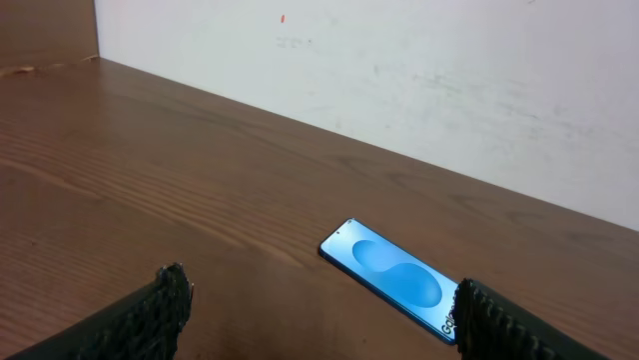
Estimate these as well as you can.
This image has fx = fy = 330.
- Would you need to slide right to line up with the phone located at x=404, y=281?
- yes
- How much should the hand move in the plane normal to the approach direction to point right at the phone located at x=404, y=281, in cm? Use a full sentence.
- To line the gripper up with the phone located at x=404, y=281 in its own frame, it should move 8.5 centimeters to the right and 16.6 centimeters down.
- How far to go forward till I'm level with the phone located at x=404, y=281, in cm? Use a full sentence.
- The forward distance from the fingertips along the gripper's axis to the phone located at x=404, y=281 is 18.1 centimeters.
